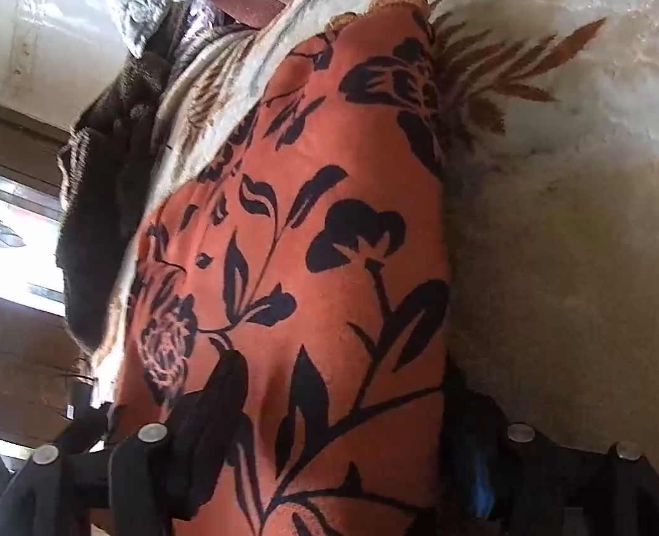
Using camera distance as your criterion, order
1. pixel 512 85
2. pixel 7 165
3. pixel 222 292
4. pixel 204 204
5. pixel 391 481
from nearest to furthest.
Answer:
pixel 391 481 < pixel 512 85 < pixel 222 292 < pixel 204 204 < pixel 7 165

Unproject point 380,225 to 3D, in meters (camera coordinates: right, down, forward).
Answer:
(0.013, -0.011, 0.098)

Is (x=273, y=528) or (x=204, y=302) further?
(x=204, y=302)

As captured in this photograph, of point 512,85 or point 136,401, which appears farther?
point 136,401

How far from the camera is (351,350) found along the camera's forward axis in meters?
0.090

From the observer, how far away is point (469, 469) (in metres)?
0.071

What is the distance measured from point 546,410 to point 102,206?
2.221 feet

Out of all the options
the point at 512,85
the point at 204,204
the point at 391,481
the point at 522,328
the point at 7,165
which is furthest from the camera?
the point at 7,165

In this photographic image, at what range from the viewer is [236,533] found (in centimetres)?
10.0

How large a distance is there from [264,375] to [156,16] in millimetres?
558

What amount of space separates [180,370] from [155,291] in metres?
0.072

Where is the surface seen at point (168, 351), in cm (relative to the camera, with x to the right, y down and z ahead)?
(-8.6, 4.5, 19.1)

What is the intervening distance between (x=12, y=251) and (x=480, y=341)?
1.256 meters

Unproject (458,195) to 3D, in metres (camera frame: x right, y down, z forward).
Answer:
(0.048, -0.027, 0.136)

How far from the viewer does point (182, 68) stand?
55.6cm

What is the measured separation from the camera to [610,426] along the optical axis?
0.248 feet

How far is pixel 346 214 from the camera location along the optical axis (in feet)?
0.334

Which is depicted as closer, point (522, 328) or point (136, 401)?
point (522, 328)

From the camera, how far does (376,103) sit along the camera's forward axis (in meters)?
0.114

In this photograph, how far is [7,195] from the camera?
0.872m

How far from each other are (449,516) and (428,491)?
1.14 inches

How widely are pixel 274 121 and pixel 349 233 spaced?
0.289 ft

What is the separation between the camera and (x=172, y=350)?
0.187 meters
